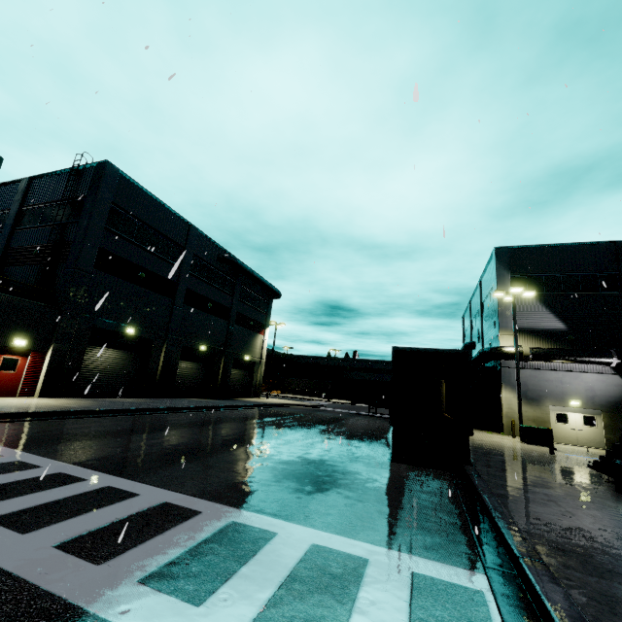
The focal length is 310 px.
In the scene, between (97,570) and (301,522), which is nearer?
(97,570)

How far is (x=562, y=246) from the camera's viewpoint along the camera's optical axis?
81.4 feet

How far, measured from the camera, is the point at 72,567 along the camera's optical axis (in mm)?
3520

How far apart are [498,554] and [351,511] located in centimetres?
242

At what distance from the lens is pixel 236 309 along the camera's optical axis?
112 feet

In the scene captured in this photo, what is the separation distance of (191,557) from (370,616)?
2.25 m

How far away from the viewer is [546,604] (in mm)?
3242

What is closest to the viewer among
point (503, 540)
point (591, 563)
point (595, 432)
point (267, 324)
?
point (591, 563)

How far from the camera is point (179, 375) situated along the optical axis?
27.0 m

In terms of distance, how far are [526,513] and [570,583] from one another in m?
2.66

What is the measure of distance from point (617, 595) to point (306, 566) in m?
3.60

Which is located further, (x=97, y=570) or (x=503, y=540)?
(x=503, y=540)

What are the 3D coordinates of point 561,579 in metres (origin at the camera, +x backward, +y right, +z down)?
(-3.78, 3.04, 3.26)

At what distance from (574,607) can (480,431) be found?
23.1 metres

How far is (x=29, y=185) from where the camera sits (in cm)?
2292

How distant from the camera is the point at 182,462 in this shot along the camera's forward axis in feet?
26.9

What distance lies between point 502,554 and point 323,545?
2735 millimetres

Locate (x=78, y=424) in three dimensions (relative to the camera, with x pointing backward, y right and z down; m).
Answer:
(-11.95, -8.94, 4.35)

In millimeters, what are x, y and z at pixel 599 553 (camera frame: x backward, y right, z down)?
(-4605, 4267, 3591)

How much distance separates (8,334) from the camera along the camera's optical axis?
51.3 feet

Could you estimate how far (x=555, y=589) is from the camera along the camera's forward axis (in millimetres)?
3514

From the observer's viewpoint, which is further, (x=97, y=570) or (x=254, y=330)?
(x=254, y=330)

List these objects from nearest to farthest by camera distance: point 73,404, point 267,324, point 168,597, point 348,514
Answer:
1. point 168,597
2. point 348,514
3. point 73,404
4. point 267,324
